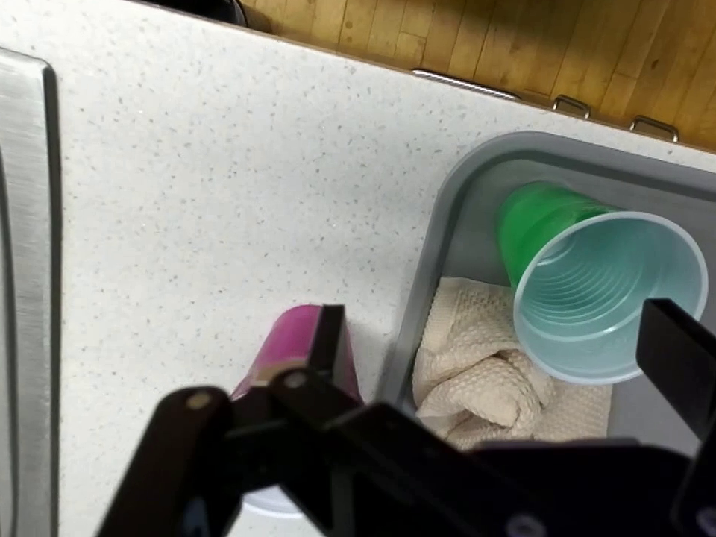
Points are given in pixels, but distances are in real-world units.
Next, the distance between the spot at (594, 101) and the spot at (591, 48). 10.7 centimeters.
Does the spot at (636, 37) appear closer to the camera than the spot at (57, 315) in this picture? Nope.
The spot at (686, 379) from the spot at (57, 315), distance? 39.7 centimeters.
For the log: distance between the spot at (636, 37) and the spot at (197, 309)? 110.1 centimeters.
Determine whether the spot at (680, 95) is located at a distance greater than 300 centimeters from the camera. Nope.
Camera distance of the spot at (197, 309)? 39.8 centimeters.
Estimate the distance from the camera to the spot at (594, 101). 115.1 centimeters.
